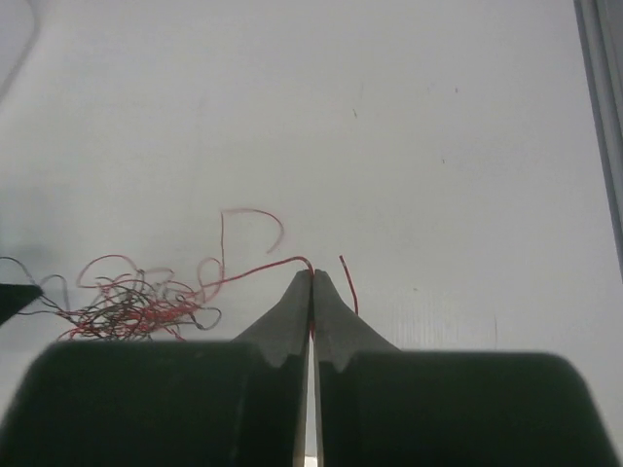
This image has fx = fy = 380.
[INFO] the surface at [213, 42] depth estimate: 583 millimetres
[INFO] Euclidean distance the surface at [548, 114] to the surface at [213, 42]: 492 millimetres
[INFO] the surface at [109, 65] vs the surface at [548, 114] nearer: the surface at [548, 114]
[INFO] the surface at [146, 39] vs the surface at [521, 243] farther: the surface at [146, 39]
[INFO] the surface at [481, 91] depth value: 525 millimetres
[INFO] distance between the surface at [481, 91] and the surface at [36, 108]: 656 millimetres
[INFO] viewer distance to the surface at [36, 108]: 576 millimetres
